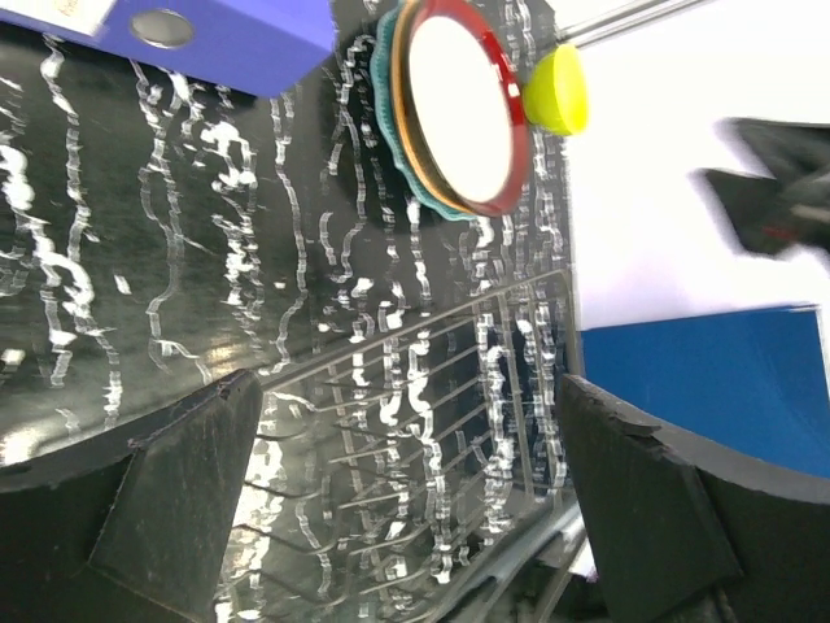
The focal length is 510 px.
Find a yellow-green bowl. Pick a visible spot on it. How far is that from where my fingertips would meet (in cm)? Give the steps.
Where the fingertips would meet: pixel (410, 382), depth ≈ 14.9 cm
Yellow-green bowl: pixel (554, 96), depth ≈ 61.1 cm
Ahead = object depth − fingertip depth = 61.1 − 14.9 = 46.2 cm
Right of the fingertips ≈ 16.9 cm
Down from the fingertips ≈ -28.6 cm
Straight-line distance = √(ahead² + right² + down²) = √(46.2² + 16.9² + (-28.6)²) = 56.9 cm
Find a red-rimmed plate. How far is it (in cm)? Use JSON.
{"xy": [464, 91], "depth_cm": 50.3}
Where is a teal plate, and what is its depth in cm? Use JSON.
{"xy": [379, 65], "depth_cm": 40.0}
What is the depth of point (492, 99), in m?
0.527
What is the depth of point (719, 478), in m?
0.074
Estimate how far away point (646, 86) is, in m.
0.770
